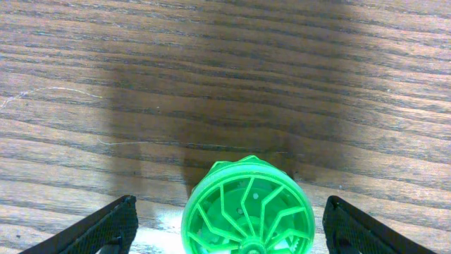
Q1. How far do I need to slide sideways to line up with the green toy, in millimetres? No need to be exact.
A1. For the green toy: 8 mm to the right.

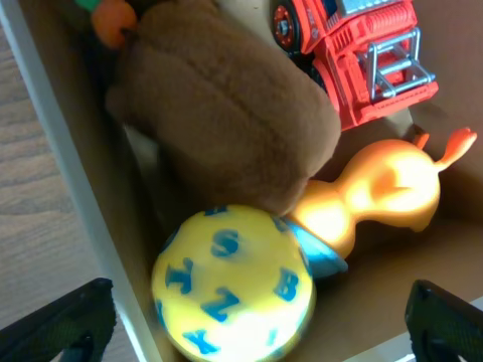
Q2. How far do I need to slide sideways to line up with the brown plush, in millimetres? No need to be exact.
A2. For the brown plush: 17 mm to the left.

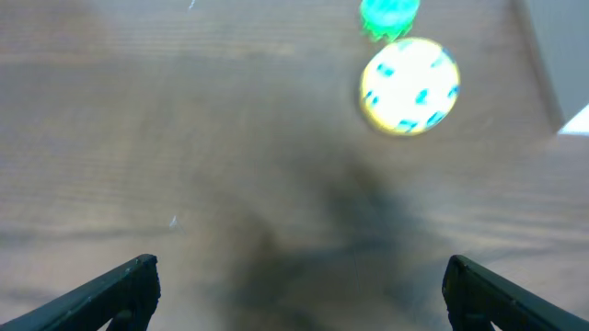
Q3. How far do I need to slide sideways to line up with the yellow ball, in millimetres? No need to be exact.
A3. For the yellow ball: 71 mm to the right.

